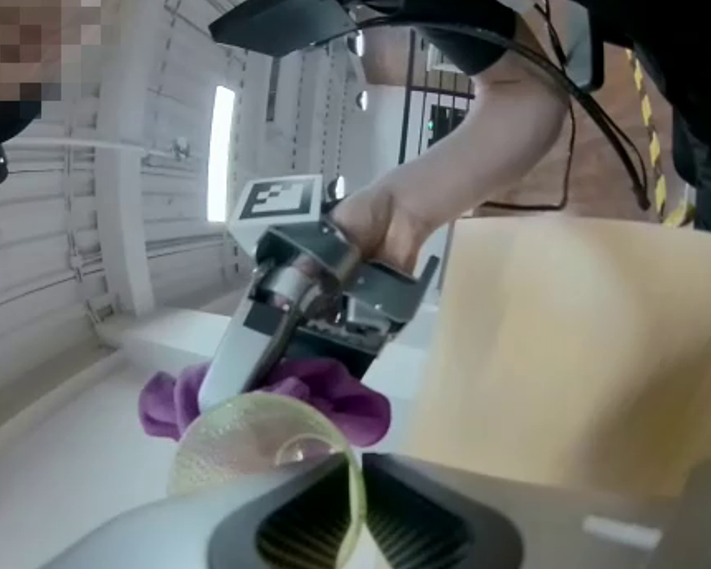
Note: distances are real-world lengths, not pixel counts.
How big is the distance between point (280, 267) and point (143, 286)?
6.444 feet

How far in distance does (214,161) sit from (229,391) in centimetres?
230.7

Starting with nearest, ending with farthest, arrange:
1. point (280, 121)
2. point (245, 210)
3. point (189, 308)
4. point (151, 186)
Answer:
point (245, 210), point (151, 186), point (189, 308), point (280, 121)

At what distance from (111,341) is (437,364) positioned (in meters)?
2.035

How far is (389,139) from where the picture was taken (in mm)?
5293

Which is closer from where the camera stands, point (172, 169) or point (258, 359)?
point (258, 359)

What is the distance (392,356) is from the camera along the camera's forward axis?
54.68 inches

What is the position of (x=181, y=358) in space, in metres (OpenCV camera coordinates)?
(-0.979, 0.382, 1.163)

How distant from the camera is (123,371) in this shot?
3.862 feet

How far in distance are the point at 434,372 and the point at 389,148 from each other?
5853 mm

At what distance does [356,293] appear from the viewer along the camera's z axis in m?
0.171

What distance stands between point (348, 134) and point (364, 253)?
20.288 feet

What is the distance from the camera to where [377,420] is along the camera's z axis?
0.161 meters

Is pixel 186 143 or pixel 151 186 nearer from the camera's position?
pixel 186 143

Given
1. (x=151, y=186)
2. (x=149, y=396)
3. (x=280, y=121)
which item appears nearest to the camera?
(x=149, y=396)

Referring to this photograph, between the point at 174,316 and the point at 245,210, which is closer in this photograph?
the point at 245,210

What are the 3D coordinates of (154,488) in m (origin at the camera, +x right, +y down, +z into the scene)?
(-0.789, 0.764, 0.588)

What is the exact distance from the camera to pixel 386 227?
189 millimetres

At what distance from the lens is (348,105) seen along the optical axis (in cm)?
518.0

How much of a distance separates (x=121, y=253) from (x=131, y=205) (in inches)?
12.95

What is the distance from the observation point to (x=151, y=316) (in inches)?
58.52

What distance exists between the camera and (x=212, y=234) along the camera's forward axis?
8.642 feet

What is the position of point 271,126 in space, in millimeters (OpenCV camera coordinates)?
(-1124, -2259, 3208)
